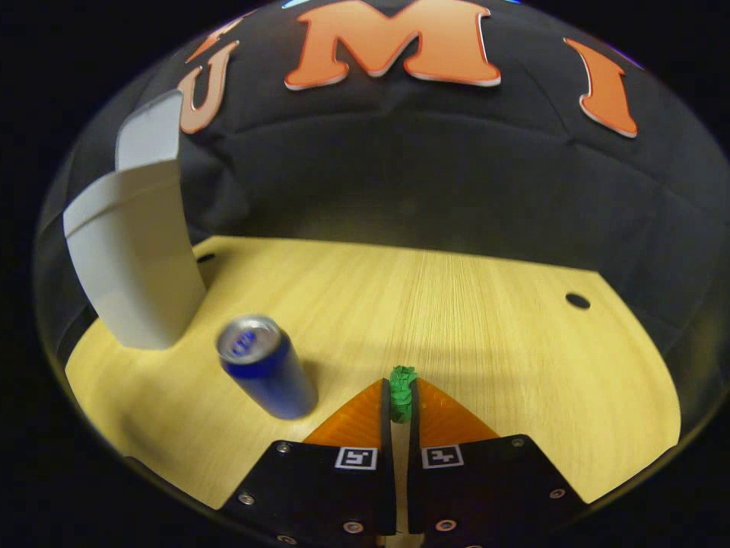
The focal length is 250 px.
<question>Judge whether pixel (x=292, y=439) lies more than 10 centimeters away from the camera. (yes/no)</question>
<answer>yes</answer>
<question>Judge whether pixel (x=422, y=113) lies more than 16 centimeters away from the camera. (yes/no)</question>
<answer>yes</answer>
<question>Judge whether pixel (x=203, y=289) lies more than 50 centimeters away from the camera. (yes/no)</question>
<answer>no</answer>
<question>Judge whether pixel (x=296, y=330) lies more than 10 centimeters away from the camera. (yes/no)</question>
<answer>yes</answer>
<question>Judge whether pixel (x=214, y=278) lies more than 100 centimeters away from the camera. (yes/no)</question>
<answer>no</answer>
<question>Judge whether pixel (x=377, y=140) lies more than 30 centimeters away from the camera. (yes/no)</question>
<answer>yes</answer>
